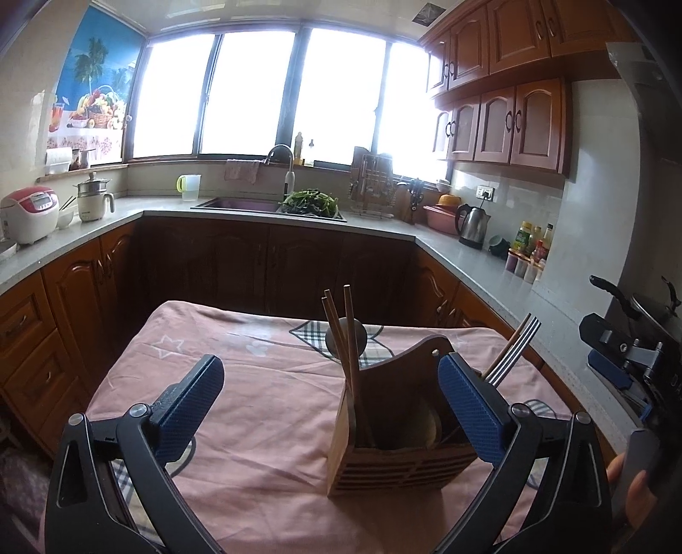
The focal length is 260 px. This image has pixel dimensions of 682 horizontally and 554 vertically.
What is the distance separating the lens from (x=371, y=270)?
1.32 metres

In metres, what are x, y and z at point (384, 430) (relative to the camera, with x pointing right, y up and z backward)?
(0.052, -0.140, -0.212)

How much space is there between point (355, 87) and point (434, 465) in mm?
2117

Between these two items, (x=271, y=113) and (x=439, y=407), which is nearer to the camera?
(x=439, y=407)

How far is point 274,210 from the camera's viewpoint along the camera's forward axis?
4.724ft

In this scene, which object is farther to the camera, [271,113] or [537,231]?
[271,113]

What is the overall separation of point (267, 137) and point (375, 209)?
3.130 ft

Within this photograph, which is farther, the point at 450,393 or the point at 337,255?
the point at 337,255

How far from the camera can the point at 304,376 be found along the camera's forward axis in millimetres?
381

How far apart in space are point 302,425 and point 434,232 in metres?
1.44

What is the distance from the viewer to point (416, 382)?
0.699 feet

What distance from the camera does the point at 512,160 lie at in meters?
0.84

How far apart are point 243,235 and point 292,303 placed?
0.44m

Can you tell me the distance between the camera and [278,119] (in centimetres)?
162.0

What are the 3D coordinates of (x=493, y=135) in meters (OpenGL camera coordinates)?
(0.807, 0.704, -0.952)

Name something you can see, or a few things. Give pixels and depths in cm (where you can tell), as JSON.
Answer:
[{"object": "sink", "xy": [242, 205]}, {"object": "wooden utensil holder", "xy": [397, 443]}, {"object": "pink cloth-covered table", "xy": [264, 384], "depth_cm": 35.3}, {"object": "metal fork", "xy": [514, 356], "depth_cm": 19.6}, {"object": "rice cooker", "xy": [29, 213]}, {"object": "dark spoon", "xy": [345, 337], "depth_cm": 19.9}]

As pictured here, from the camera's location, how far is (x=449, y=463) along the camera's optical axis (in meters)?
0.19

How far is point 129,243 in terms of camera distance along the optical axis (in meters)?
1.02
